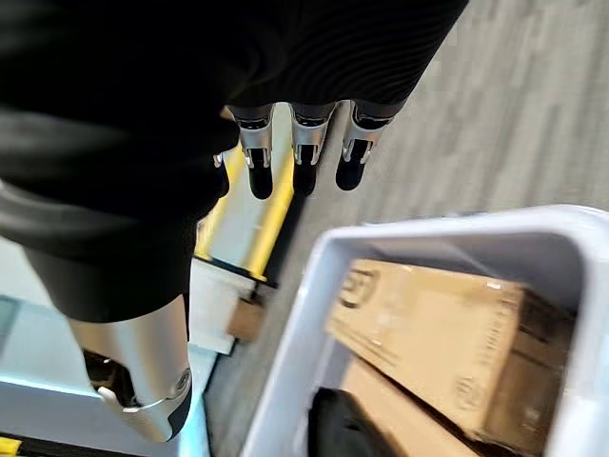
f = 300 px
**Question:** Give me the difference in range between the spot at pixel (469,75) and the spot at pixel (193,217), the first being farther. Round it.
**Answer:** 87cm.

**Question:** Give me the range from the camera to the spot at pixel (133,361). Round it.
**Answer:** 8cm.

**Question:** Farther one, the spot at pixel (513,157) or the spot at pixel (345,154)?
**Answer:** The spot at pixel (513,157).

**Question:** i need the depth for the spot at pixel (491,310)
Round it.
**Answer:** 26cm.

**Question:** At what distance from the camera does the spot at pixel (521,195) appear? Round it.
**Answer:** 70cm.

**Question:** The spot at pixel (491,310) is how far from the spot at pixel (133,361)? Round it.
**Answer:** 28cm.

